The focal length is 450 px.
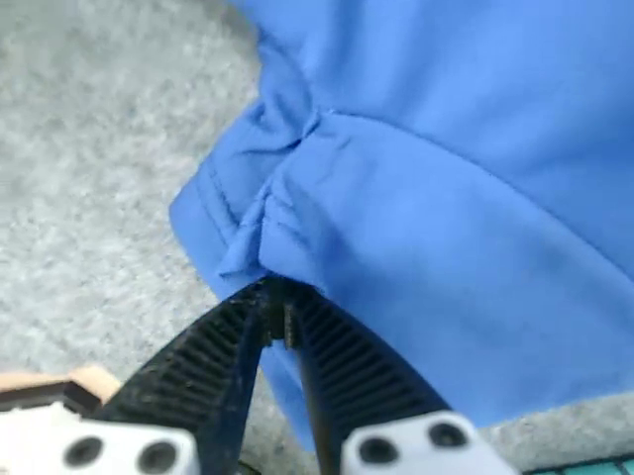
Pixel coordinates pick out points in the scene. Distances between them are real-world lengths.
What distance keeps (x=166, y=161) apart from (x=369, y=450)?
8.6 centimetres

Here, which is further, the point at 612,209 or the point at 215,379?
the point at 612,209

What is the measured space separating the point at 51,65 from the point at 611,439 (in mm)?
215

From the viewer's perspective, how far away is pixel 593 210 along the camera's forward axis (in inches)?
4.62

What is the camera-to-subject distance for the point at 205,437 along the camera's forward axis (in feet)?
0.259

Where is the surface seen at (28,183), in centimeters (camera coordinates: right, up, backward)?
(-7.8, 1.3, -12.4)

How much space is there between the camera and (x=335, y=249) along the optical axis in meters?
0.126

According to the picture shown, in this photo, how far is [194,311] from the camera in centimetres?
14.1

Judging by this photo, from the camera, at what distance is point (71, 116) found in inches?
4.56

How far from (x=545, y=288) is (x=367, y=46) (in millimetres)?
83

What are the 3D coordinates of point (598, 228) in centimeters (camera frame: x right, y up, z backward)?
(7.6, 0.0, -11.9)

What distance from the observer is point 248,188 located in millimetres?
118

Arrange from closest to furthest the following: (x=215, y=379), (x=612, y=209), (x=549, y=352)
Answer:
1. (x=215, y=379)
2. (x=612, y=209)
3. (x=549, y=352)

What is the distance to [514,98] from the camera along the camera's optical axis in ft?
0.351

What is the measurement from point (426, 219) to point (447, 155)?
1.8cm

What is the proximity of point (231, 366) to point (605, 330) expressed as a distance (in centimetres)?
11.1

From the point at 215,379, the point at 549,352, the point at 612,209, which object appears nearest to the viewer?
the point at 215,379

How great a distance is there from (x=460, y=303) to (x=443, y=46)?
7.1cm

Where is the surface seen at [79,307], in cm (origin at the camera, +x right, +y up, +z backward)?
(-7.2, -2.4, -14.1)

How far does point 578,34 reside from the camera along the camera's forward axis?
10.1cm

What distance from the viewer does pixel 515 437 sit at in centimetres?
16.2

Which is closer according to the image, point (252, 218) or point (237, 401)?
point (237, 401)
